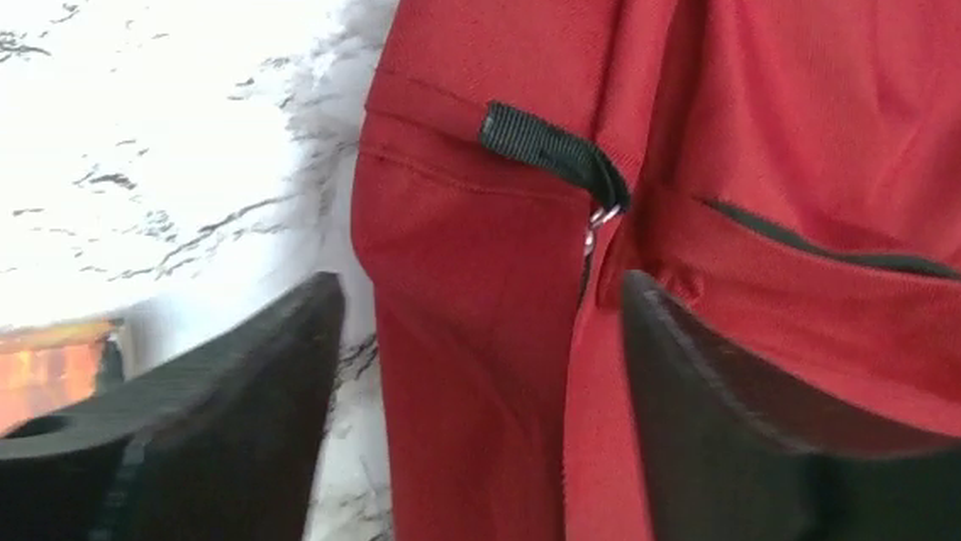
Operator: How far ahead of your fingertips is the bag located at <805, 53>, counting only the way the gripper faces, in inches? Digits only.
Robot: 4.0
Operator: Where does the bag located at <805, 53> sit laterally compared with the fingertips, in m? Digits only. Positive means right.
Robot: +0.100
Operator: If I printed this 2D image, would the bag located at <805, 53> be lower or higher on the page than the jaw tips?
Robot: higher
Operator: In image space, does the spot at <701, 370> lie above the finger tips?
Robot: no
